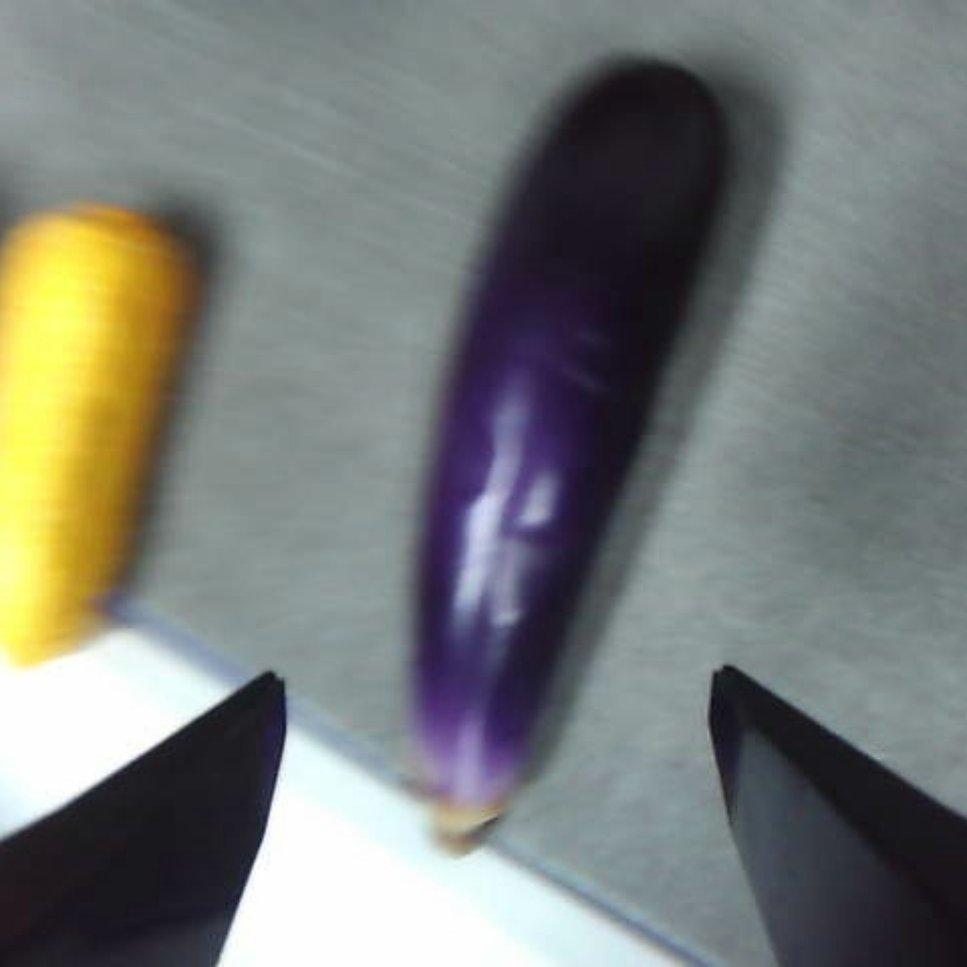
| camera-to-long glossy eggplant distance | 19.9cm |
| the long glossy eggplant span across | 4.6cm |
